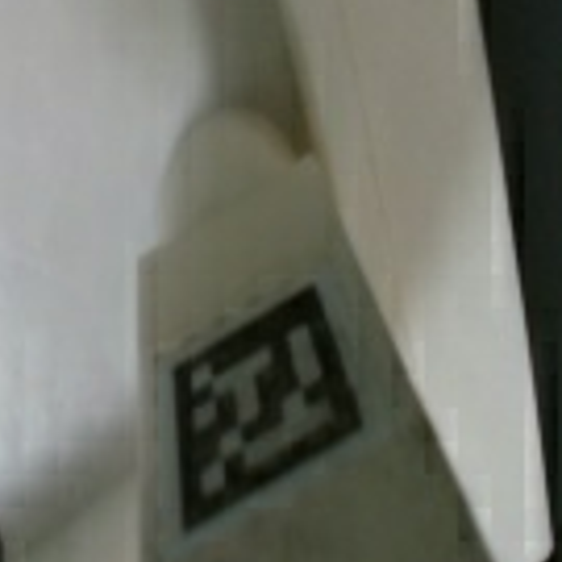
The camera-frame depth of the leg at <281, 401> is 77mm.
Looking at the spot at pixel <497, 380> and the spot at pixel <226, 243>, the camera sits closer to the spot at pixel <226, 243>.
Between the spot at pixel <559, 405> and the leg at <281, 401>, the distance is 109mm.
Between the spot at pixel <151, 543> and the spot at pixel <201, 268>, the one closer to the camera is the spot at pixel <151, 543>.
